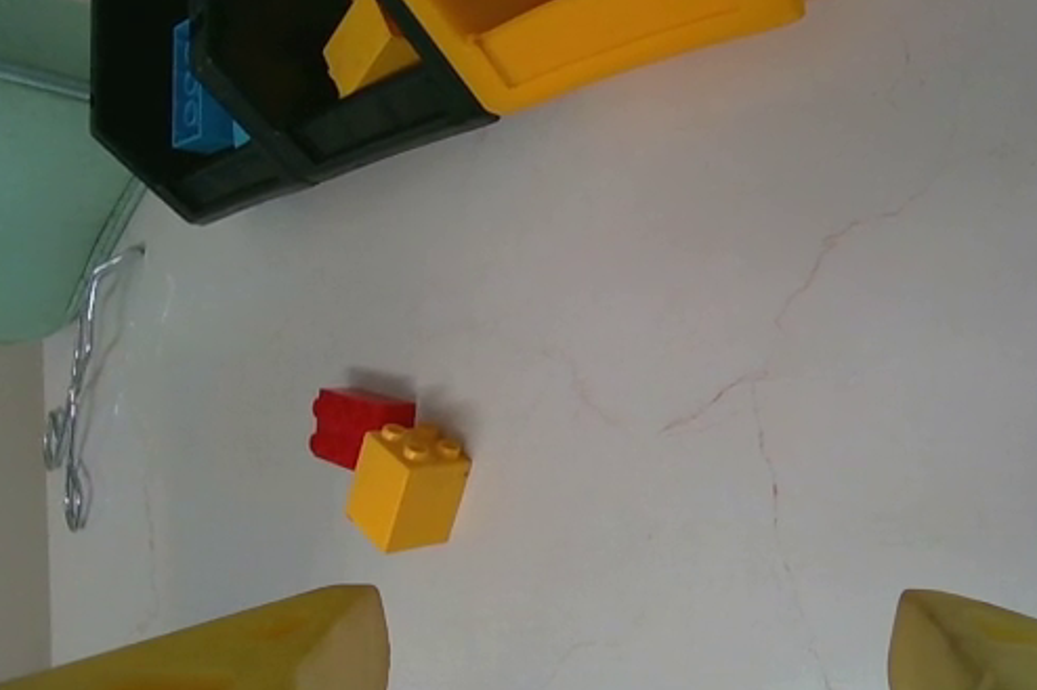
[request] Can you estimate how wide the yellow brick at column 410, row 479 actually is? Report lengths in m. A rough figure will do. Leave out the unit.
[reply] 0.04
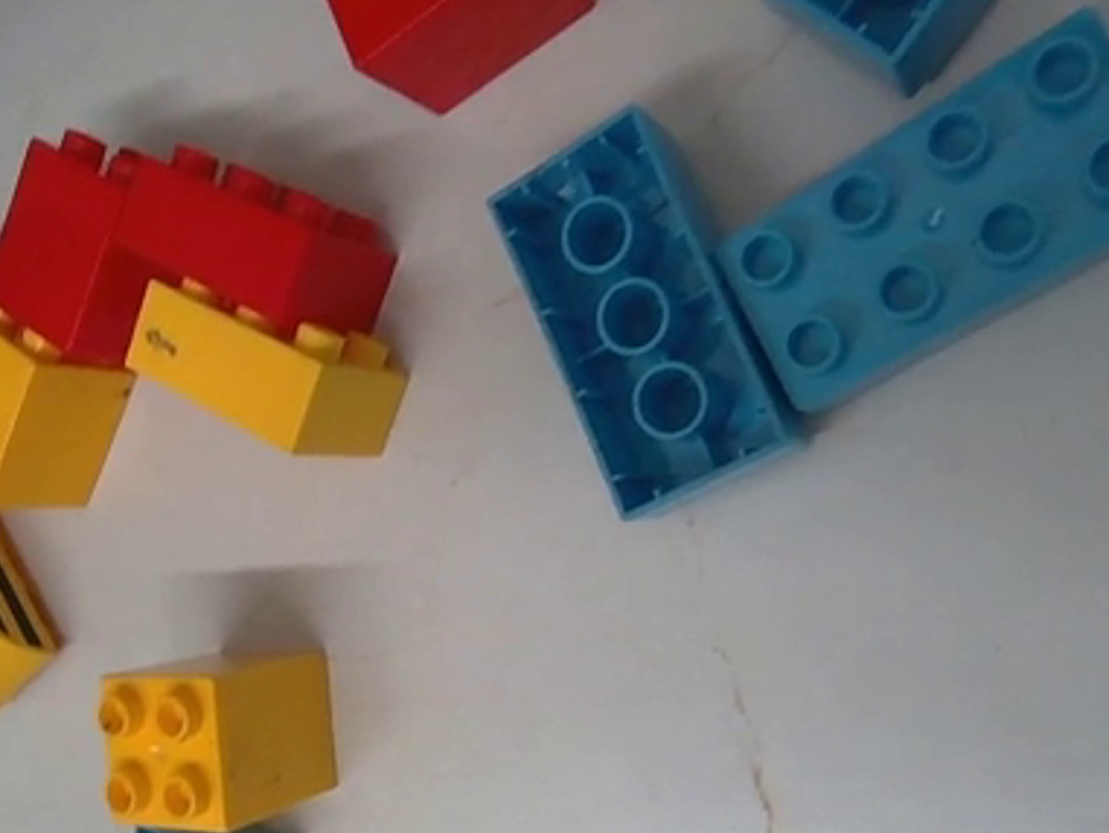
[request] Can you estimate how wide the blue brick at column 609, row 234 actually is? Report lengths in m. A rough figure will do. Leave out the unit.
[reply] 0.03
